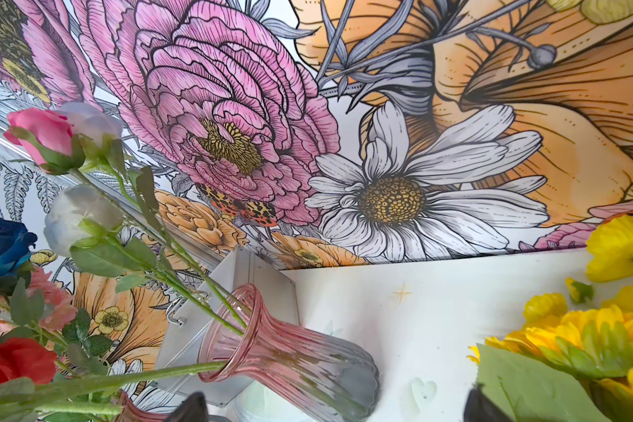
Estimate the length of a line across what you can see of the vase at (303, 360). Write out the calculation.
Real size ~ 22.5 cm
Edge pixels: (208, 326), (379, 387)
Size in pixels = sqrt((379 - 208)**2 + (387 - 326)**2) = 182 px
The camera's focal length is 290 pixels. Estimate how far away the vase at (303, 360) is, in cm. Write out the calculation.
Distance = focal length * real size / size in pixels = 290 * 22.5 / 182 = 35.9 cm
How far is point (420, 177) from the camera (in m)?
0.324
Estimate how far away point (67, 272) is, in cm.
63.8
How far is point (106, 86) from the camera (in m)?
0.377
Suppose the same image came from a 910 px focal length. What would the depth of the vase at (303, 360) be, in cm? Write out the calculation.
Distance = focal length * real size / size in pixels = 910 * 22.5 / 182 = 112.5 cm
